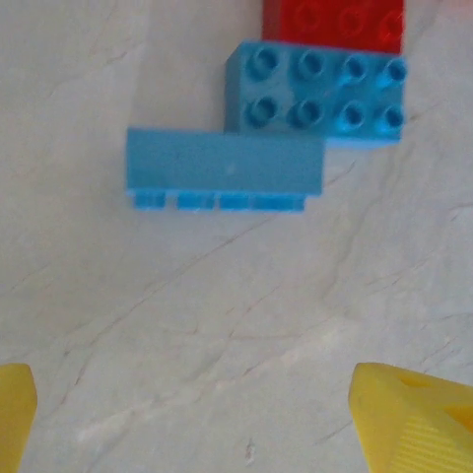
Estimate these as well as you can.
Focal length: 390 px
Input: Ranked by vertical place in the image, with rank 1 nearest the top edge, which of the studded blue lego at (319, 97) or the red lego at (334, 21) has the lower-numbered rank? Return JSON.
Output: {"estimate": "the red lego"}
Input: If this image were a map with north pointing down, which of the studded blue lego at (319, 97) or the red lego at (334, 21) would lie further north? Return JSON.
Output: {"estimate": "the studded blue lego"}
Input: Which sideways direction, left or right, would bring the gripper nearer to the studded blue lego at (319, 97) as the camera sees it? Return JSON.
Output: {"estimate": "right"}
